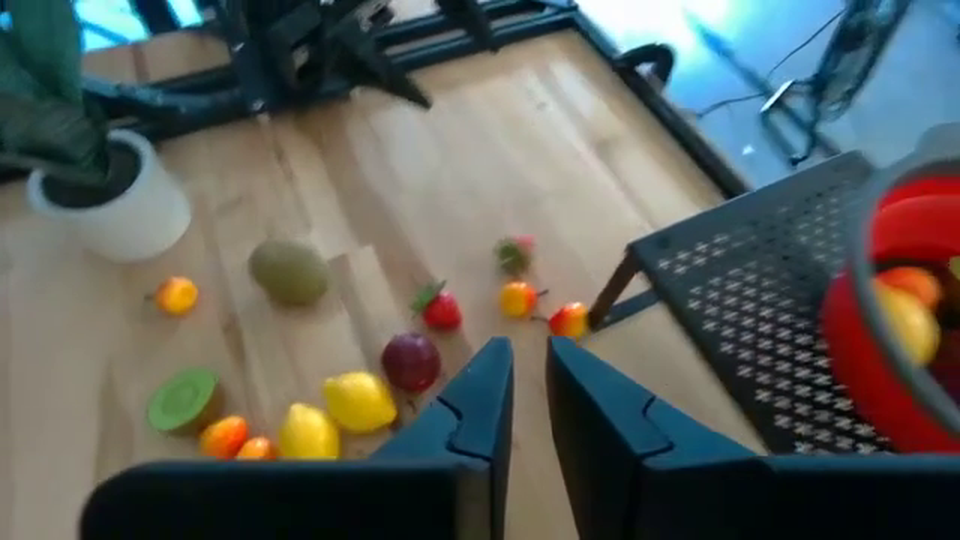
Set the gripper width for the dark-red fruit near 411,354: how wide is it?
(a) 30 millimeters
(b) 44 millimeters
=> (b)
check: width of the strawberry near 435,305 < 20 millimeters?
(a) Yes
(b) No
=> (b)
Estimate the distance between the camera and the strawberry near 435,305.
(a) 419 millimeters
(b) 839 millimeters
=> (a)
